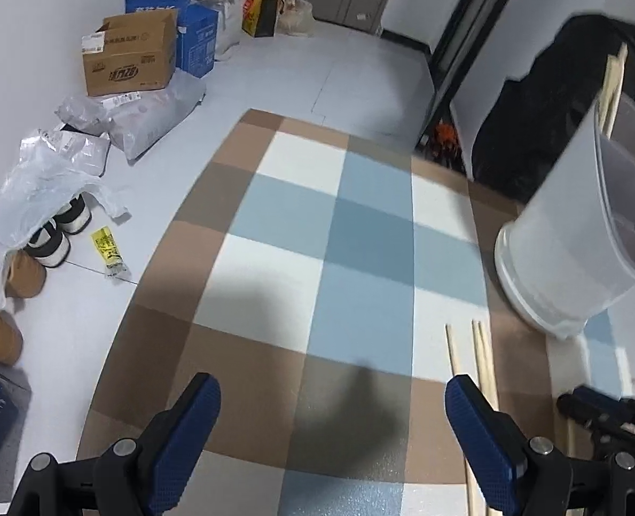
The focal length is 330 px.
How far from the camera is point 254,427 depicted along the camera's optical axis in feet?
0.464

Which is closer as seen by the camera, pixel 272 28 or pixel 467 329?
pixel 467 329

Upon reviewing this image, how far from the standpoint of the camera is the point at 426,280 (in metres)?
0.219

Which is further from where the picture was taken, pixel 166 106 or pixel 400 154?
pixel 166 106

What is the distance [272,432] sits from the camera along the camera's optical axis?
14.2 cm

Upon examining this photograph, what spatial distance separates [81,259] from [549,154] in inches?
35.46

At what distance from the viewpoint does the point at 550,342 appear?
0.214m

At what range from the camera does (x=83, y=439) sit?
11.3 cm

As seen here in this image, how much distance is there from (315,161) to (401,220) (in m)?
0.085

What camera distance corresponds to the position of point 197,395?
8.9 centimetres

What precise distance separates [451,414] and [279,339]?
0.330ft

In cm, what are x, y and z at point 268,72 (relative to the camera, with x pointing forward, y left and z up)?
(120.8, 20.8, 77.5)

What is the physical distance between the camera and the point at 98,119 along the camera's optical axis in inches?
28.26

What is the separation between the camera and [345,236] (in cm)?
22.4

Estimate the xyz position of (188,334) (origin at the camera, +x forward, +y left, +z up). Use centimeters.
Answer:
(16.0, 6.8, -3.9)

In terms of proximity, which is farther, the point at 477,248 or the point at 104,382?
the point at 477,248

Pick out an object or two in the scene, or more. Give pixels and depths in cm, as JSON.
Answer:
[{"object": "black bag", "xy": [545, 110], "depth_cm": 37.8}, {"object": "grey divided utensil holder", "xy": [592, 229], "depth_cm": 14.6}, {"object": "checked tablecloth", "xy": [320, 262], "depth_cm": 20.7}]
